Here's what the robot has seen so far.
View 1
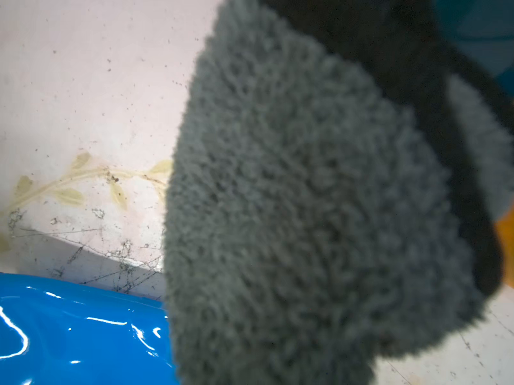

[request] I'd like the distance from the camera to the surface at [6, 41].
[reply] 20 cm
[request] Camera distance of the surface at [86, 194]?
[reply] 20 cm
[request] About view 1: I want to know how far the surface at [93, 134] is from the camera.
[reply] 19 cm
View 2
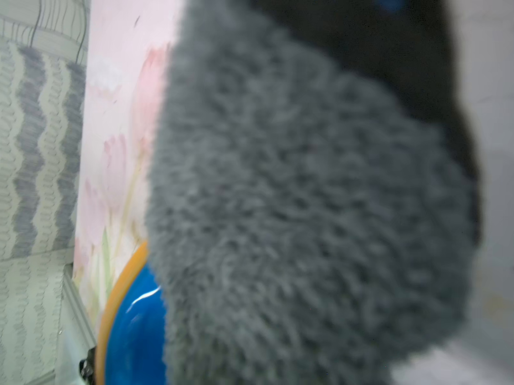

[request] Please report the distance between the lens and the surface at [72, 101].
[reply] 40 cm
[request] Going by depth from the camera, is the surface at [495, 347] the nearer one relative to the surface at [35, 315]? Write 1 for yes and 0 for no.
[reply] 1
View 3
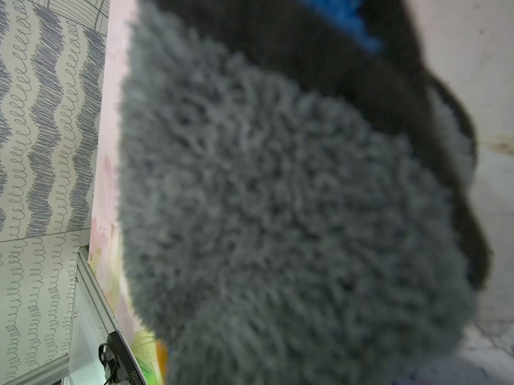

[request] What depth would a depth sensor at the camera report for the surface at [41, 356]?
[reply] 51 cm
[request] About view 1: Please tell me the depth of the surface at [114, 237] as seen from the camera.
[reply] 19 cm
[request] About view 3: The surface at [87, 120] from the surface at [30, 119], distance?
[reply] 7 cm
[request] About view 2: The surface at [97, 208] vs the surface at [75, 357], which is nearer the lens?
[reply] The surface at [97, 208]
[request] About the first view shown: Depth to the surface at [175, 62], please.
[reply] 19 cm
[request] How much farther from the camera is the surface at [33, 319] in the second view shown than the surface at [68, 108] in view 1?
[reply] 29 cm
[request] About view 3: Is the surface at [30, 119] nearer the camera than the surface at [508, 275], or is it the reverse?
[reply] The surface at [508, 275]
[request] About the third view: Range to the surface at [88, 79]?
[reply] 37 cm
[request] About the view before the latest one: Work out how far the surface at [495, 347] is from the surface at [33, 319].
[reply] 73 cm
